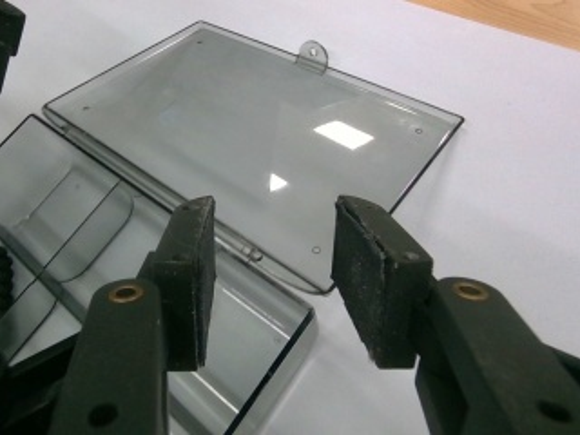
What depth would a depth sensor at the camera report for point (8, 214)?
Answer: About 21.0 cm.
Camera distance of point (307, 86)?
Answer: About 23.3 cm.
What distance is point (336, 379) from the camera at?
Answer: About 16.5 cm.
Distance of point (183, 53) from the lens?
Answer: About 26.1 cm.
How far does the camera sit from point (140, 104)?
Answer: About 24.7 cm.
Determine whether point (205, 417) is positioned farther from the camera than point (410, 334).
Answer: Yes.
